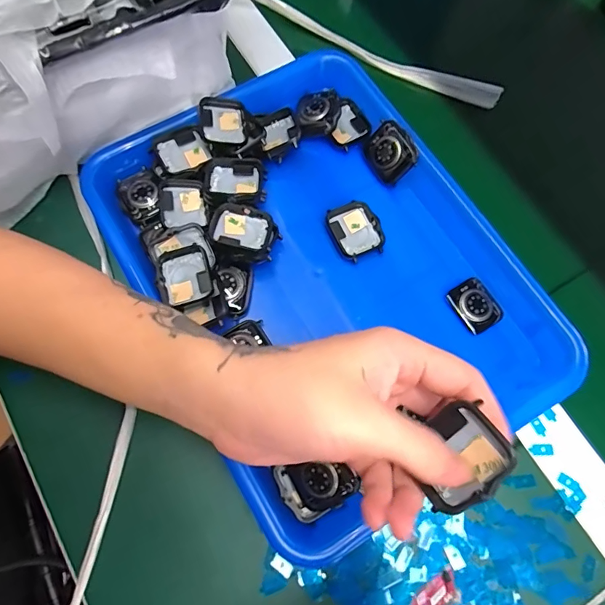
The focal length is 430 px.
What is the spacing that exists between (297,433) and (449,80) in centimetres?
36.2

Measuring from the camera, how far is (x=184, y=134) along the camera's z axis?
33.6 cm

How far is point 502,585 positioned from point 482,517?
0.041 metres

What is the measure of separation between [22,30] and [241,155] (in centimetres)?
15.1

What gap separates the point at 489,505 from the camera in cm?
29.3

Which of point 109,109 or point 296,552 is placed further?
point 109,109

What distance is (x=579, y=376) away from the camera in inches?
11.54

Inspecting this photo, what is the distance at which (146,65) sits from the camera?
0.270m

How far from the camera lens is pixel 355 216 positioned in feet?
1.138

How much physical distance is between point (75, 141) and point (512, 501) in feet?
1.328

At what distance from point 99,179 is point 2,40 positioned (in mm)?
108

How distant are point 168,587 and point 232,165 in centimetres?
29.9

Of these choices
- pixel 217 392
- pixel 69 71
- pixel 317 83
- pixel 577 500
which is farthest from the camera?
pixel 317 83

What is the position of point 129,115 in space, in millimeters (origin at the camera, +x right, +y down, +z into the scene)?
(-136, -145, 330)

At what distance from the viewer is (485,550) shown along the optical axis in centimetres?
28.4

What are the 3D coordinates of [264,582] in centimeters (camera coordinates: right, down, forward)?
(-2.5, 18.1, 27.1)

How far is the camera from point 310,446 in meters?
0.174

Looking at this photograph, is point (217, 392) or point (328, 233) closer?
point (217, 392)

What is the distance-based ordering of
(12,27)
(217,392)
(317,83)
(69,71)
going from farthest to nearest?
(317,83) → (69,71) → (12,27) → (217,392)

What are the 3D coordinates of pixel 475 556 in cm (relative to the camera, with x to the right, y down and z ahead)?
(11.4, 16.7, 28.2)

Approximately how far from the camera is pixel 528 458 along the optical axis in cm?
30.4

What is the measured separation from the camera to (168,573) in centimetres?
27.4

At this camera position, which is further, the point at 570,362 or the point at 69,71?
the point at 570,362
